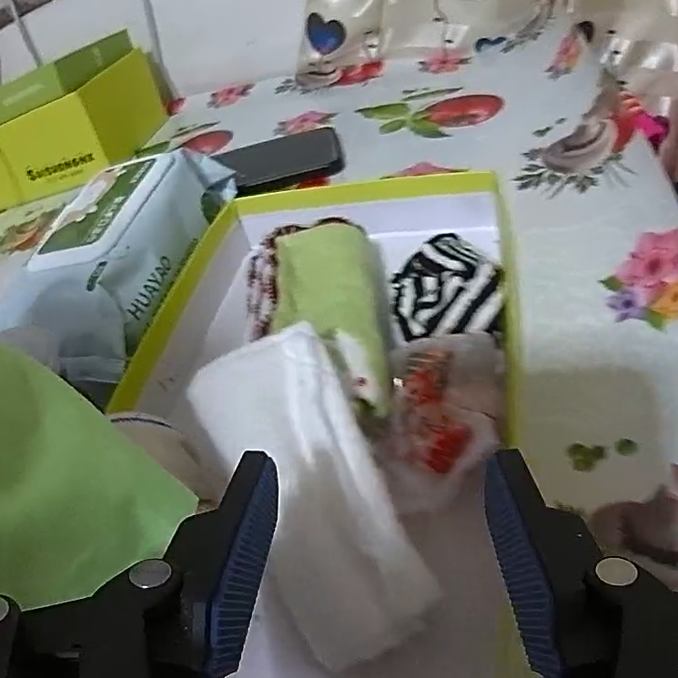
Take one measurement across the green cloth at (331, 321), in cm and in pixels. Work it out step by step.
Real size: about 4.2 cm
Edges: (271, 324), (381, 319)
Size in pixels = sqrt((381 - 271)^2 + (324 - 319)^2) = 110 px
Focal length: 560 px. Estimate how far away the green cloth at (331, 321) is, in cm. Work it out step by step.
Distance = focal length * real size / size in pixels = 560 * 4.2 / 110 = 21.4 cm
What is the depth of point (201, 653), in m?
0.067
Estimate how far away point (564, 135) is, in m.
0.342
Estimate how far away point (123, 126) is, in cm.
50.8
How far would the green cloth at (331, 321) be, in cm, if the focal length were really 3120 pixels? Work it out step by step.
Distance = focal length * real size / size in pixels = 3120 * 4.2 / 110 = 119.1 cm
